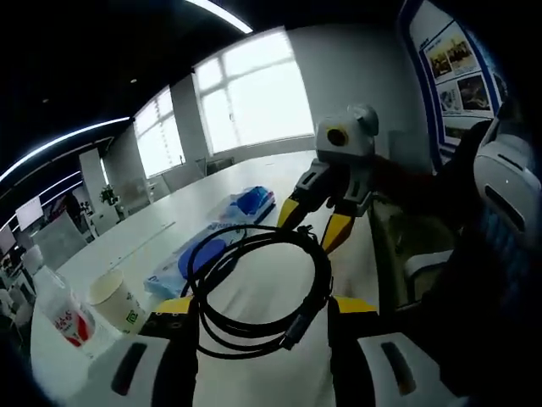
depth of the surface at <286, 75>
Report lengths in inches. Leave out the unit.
72.6
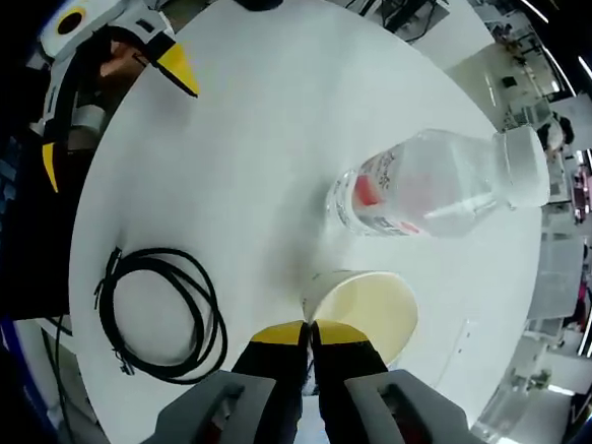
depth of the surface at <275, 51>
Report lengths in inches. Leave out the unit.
7.7
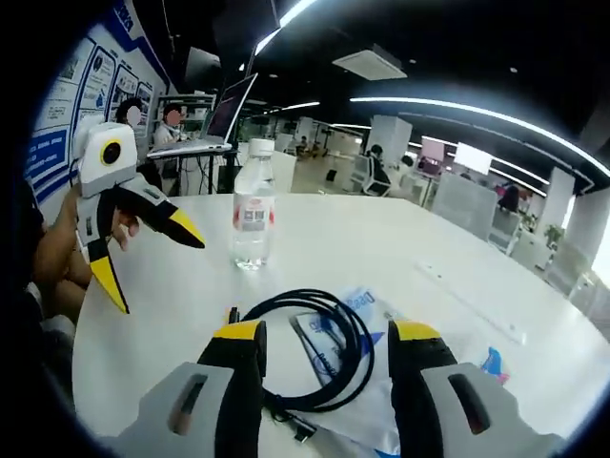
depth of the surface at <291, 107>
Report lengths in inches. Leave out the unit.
174.6
